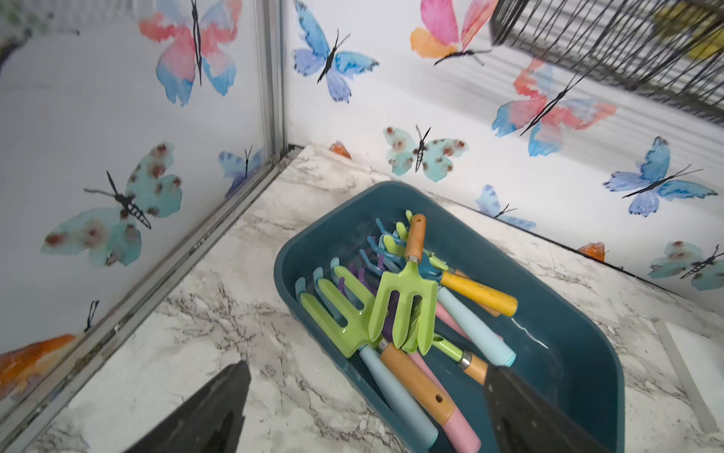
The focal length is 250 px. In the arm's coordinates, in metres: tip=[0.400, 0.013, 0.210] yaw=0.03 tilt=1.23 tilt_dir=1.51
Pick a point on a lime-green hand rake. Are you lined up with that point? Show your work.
Lime-green hand rake: pixel (404, 302)
Where the gripper would land if lowered vertically: (316, 439)
Gap right in the picture ≈ 0.085 m
Gap up in the picture ≈ 0.118 m
Picture right, in the arm's axes = (cos(yaw), sin(yaw)) = (cos(0.03), sin(0.03)) = (1.000, 0.030)
Picture up, in the arm's axes = (-sin(yaw), cos(yaw)) = (-0.030, 1.000)
Move = gap right × picture right + gap up × picture up = 0.085 × (1.000, 0.030) + 0.118 × (-0.030, 1.000) = (0.081, 0.121) m
Target = tip + move = (0.400, 0.013) + (0.081, 0.121) = (0.481, 0.134) m
Length of the move = √(0.081² + 0.121²) = 0.146 m
Lined up (within 0.02 m)? 0.146 ≥ 0.02, so no
